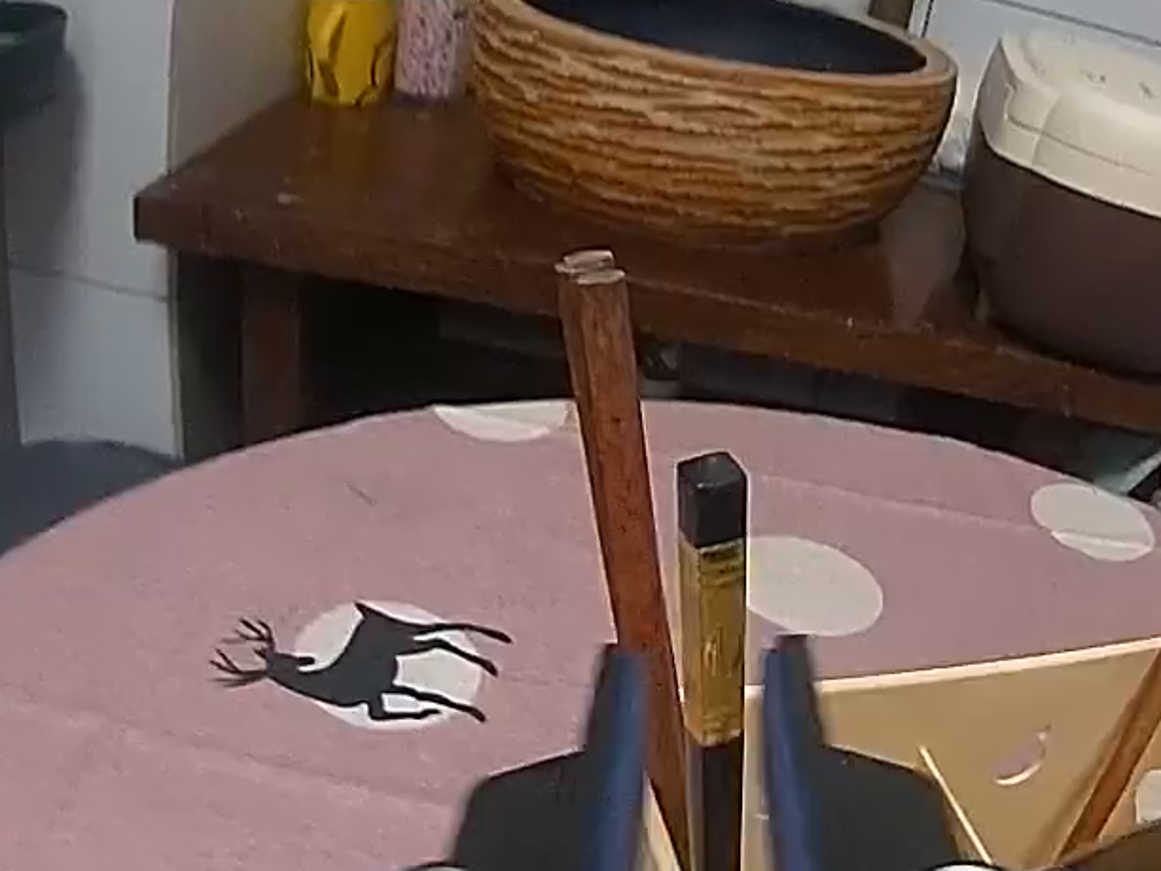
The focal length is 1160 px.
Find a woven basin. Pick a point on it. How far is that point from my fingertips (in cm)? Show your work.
Where the fingertips would meet: pixel (702, 682), depth ≈ 13.1 cm
Woven basin: pixel (696, 112), depth ≈ 75.1 cm
Ahead = object depth − fingertip depth = 75.1 − 13.1 = 62.0 cm
Right of the fingertips ≈ -0.6 cm
Down from the fingertips ≈ -21.0 cm
Total distance = √(ahead² + right² + down²) = √(62.0² + (-0.6)² + (-21.0)²) = 65.5 cm
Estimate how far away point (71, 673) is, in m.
0.369
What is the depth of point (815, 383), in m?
0.850
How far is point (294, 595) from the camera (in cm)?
43.6
